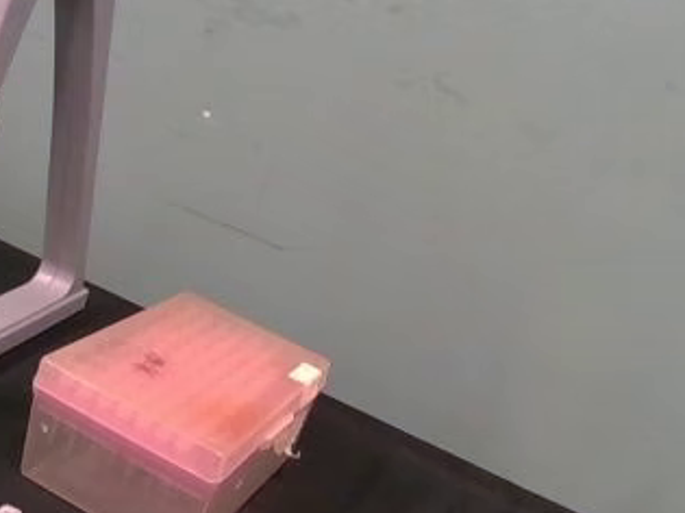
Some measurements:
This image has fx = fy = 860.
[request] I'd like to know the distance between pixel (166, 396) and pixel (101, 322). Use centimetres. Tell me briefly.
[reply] About 16.8 cm.
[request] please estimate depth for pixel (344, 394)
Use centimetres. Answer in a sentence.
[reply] I'd estimate 79.5 cm.
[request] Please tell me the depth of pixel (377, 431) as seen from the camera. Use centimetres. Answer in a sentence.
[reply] The camera is 46.5 cm from pixel (377, 431).
